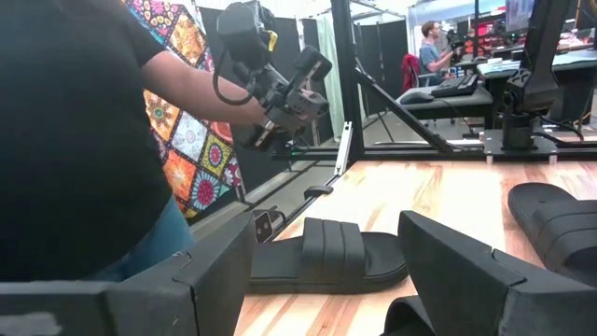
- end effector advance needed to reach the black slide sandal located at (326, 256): 20.7 cm
